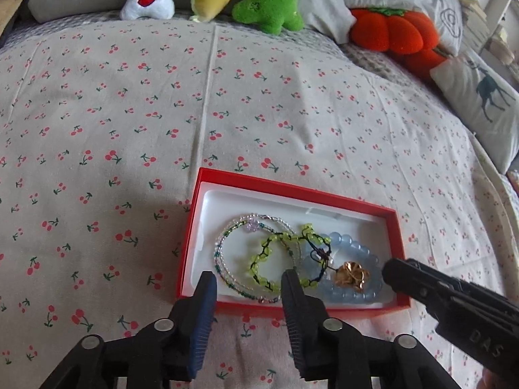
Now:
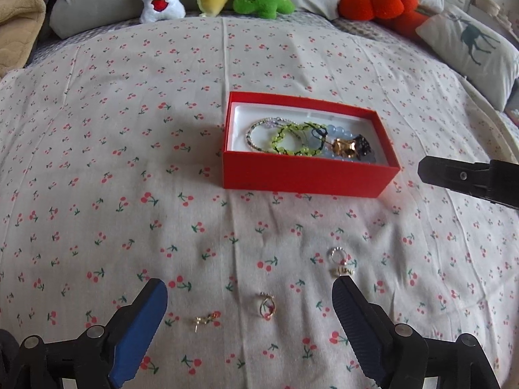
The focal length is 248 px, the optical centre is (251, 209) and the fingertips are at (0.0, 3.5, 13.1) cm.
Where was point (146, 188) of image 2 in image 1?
[78, 303]
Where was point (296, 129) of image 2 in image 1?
[289, 239]
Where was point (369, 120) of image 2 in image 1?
[383, 220]
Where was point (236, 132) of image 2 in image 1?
[201, 241]
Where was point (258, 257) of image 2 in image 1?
out of view
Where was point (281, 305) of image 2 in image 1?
out of view
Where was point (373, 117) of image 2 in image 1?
[389, 216]
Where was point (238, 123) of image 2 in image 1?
[205, 222]
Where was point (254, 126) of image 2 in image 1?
[229, 230]
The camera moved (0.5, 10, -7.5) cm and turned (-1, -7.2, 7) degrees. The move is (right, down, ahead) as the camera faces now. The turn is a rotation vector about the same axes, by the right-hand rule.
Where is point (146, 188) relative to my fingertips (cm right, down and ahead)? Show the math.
In image 1: (78, 303)
Lens distortion: too large to triangulate
Depth by eye ≈ 23.3 cm
Right of the camera ≈ -10.5 cm
Down from the camera ≈ -2.1 cm
Offset = (right, down, depth) - fingertips = (-10.5, -2.1, 23.3) - (0.0, 3.5, 13.1) = (-10.5, -5.6, 10.2) cm
Would closing now pinch that exact spot? no
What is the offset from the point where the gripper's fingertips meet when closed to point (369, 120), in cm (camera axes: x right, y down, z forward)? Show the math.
In image 1: (383, 220)
Lens distortion: too large to triangulate
Depth by eye ≈ 26.9 cm
Right of the camera ≈ 14.7 cm
Down from the camera ≈ -11.0 cm
Offset = (right, down, depth) - fingertips = (14.7, -11.0, 26.9) - (0.0, 3.5, 13.1) = (14.7, -14.5, 13.8) cm
Would closing now pinch that exact spot? no
